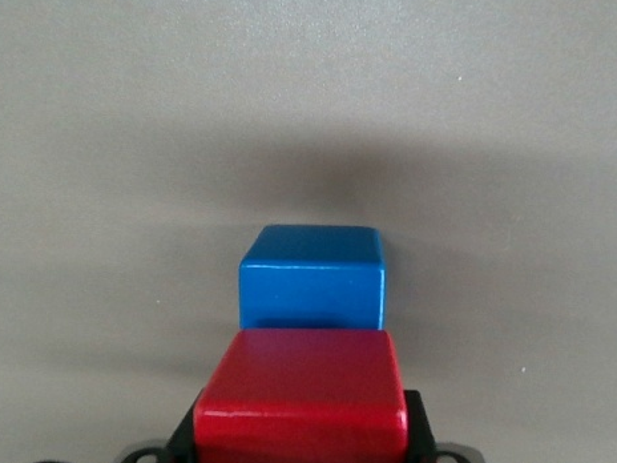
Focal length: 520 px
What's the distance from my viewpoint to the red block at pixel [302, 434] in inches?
4.9
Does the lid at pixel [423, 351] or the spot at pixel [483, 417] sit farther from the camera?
not found
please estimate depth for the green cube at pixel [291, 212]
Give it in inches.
not in frame
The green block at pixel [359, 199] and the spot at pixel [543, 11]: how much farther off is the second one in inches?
no green block in view
